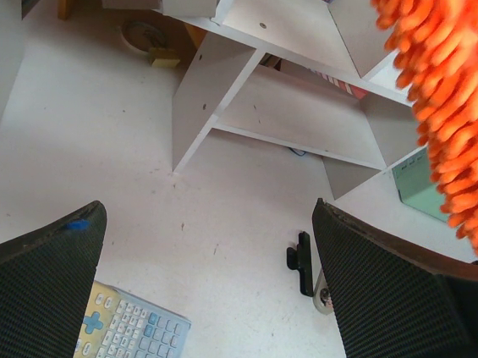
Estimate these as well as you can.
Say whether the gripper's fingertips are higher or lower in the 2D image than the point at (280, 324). In the 2D image, the gripper's fingertips appear higher than the point at (280, 324).
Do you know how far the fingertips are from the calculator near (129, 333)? That's about 0.26 m.
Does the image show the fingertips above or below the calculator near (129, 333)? In the image, the fingertips are above the calculator near (129, 333).
